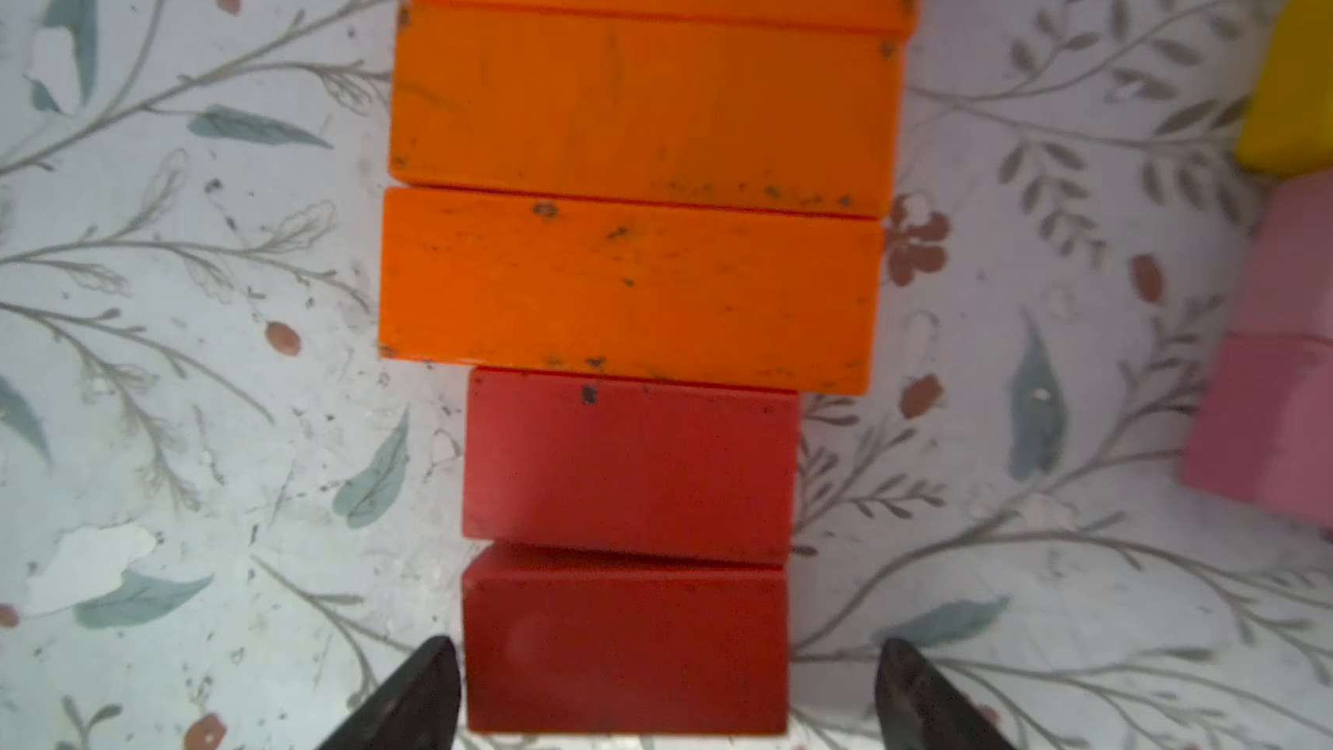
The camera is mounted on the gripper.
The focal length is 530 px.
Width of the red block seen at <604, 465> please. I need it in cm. 2.9 cm
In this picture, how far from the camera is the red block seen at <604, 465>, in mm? 96 mm
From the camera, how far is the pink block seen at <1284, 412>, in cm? 9.2 cm
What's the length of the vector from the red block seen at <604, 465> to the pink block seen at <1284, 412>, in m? 0.120 m
